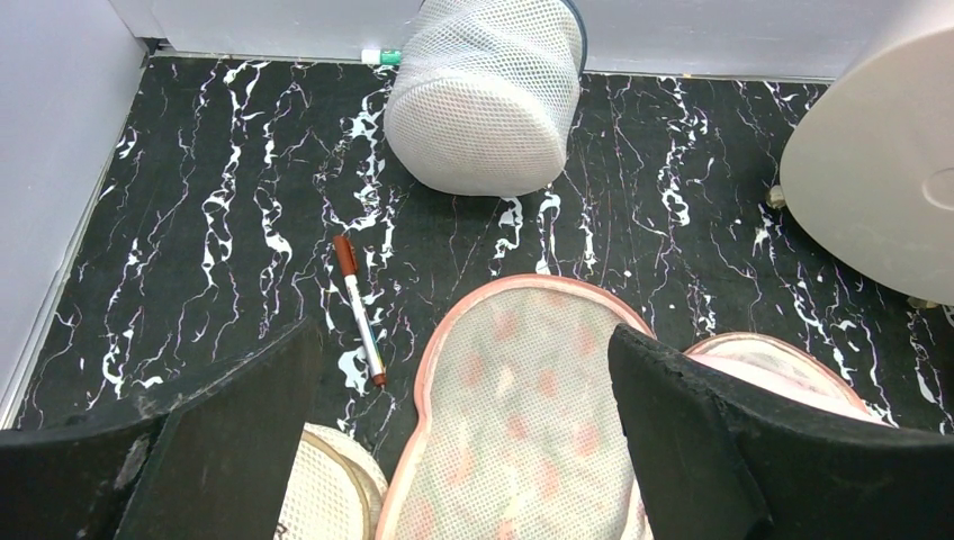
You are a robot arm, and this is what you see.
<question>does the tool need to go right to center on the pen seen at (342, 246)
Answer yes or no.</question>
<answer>No.</answer>
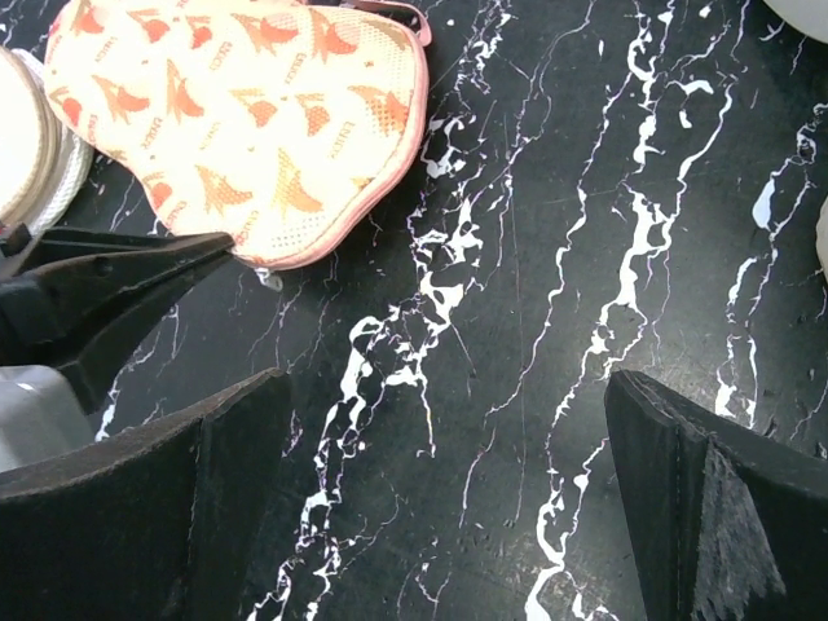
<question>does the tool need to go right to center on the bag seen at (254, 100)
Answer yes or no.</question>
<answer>No.</answer>
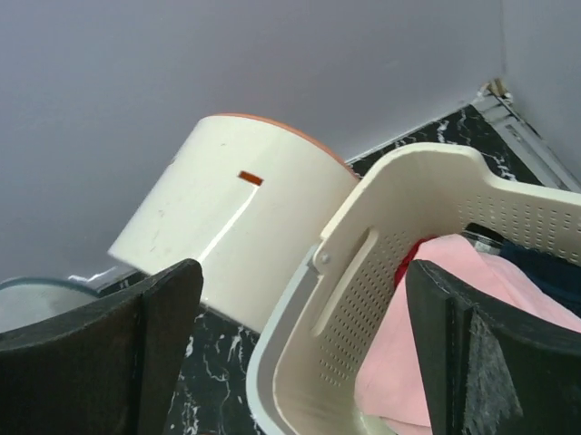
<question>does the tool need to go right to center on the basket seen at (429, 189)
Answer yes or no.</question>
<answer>Yes.</answer>
